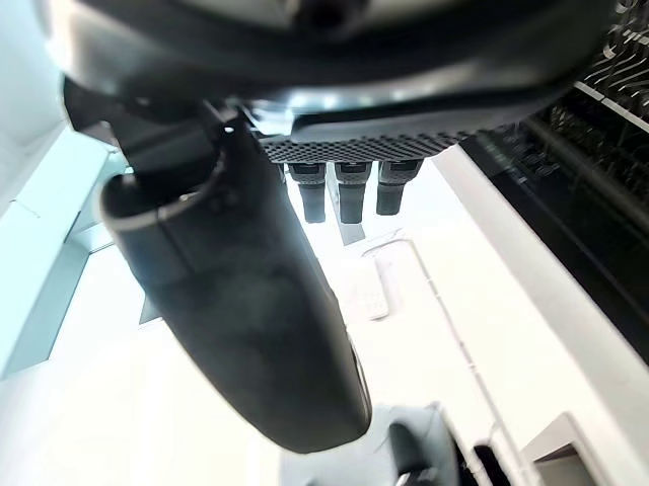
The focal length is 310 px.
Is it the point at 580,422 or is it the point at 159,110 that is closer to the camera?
the point at 159,110

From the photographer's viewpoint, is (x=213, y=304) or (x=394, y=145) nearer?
(x=213, y=304)

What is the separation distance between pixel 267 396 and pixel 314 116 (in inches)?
2.25

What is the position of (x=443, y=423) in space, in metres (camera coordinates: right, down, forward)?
(0.081, 0.126, 0.214)

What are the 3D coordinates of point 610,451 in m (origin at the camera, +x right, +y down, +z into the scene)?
(0.215, 0.158, 0.225)

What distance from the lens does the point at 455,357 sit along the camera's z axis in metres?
0.766

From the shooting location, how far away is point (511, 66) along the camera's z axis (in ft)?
0.143

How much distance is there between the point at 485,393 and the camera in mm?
693

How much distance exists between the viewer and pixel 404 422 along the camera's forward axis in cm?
21.7

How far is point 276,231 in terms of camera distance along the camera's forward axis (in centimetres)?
5.4

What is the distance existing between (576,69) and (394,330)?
87.1 centimetres

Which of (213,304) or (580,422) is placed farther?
(580,422)

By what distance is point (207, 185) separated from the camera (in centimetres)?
4.9

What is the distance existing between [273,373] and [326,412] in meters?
0.020

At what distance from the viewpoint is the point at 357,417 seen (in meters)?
0.080

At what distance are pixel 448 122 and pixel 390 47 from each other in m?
0.020

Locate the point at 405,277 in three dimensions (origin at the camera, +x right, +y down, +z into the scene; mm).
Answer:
(235, 101, 945)

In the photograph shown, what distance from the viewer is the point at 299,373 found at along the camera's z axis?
6.4cm

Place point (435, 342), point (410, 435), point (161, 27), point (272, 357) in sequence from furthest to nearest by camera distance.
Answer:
point (435, 342) > point (410, 435) > point (272, 357) > point (161, 27)

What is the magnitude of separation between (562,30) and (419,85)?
2.0cm

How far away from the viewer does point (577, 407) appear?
259 millimetres

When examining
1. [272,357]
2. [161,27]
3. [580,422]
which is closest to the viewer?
[161,27]

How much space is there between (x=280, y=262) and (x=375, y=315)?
87.9cm
